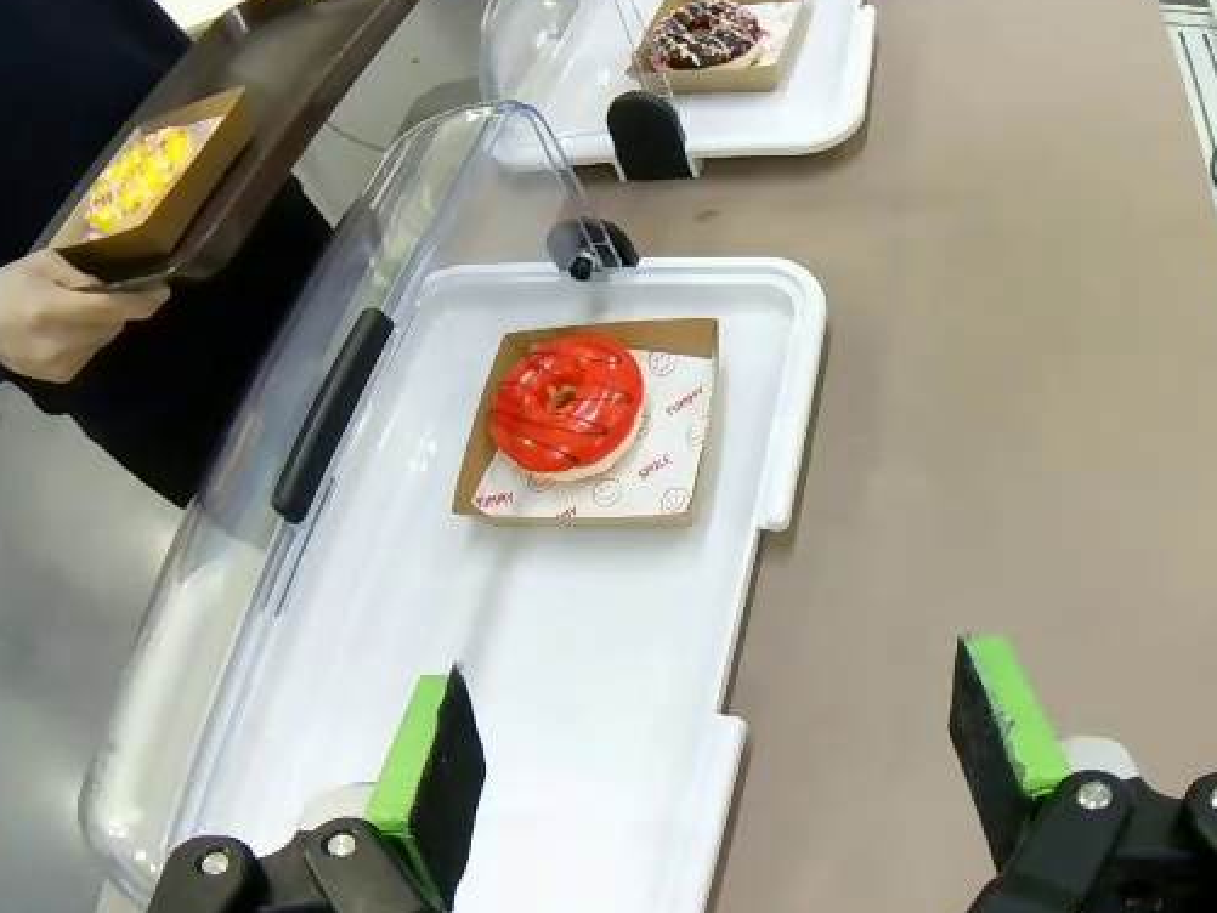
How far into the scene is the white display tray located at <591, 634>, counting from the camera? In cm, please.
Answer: 45.1 cm.
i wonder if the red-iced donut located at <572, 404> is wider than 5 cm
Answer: Yes.
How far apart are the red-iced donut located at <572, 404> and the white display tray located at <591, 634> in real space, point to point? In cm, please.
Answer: 13.2 cm.
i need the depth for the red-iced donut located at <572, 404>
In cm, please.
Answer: 50.0 cm.
